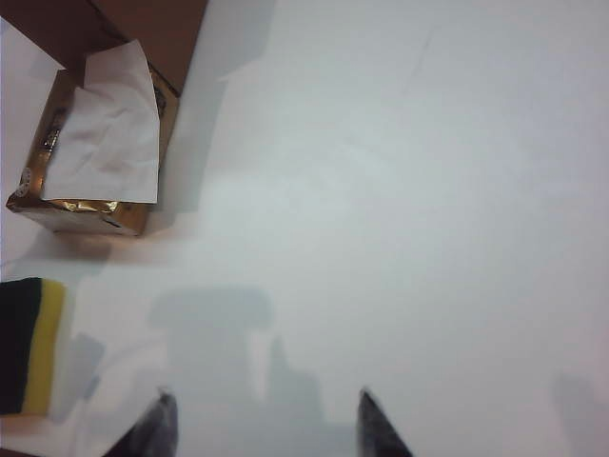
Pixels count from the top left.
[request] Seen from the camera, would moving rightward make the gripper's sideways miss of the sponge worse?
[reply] Yes
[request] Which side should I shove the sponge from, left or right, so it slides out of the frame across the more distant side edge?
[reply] Left
